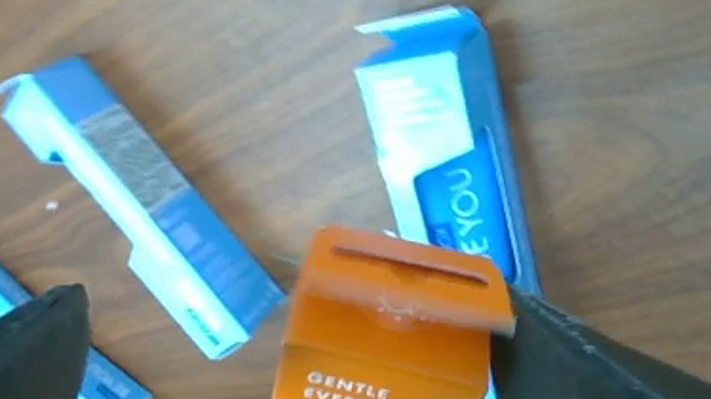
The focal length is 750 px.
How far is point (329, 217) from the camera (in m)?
0.338
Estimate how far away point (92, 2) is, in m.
0.352
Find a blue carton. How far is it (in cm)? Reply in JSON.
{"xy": [219, 293], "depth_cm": 34.8}
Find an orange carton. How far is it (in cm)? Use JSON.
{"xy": [379, 392], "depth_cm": 13.1}
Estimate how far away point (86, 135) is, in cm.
34.5
